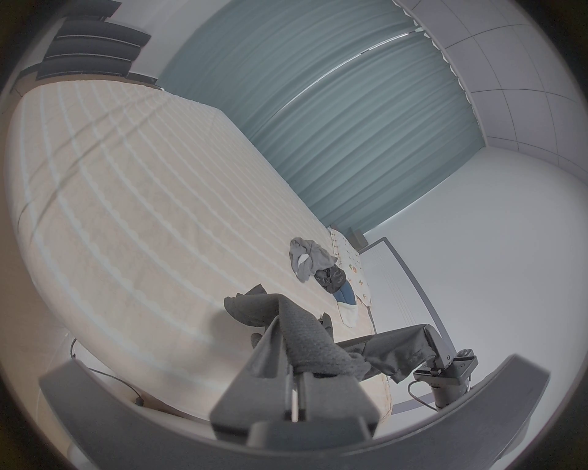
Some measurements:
Checking: how far is the spot at pixel 257,113 from my camera right now? [feet] Round it. Number only.
Answer: 4
Checking: how far is the spot at pixel 336,220 from my camera right now? [feet] Round it. Number only.
Answer: 6
For the spot at pixel 422,128 and the spot at pixel 155,173, whose distance to the camera is larger?
Answer: spot at pixel 422,128
Not the pixel distance, the real one: how far is the spot at pixel 257,113 from the spot at pixel 422,128? [feet] Round it. Number only.
Answer: 6
What distance is the spot at pixel 376,217 from the camera at? [feet] Round it. Number only.
Answer: 6
What's the depth of the spot at pixel 315,173 in this frame? [feet] Round it. Number only.
Answer: 5
The spot at pixel 156,206 — depth? [feet] Round it. Number only.
Answer: 1
For the log: distance between the spot at pixel 156,206 and the spot at pixel 336,220? [feet] Round it. Number only.
Answer: 6
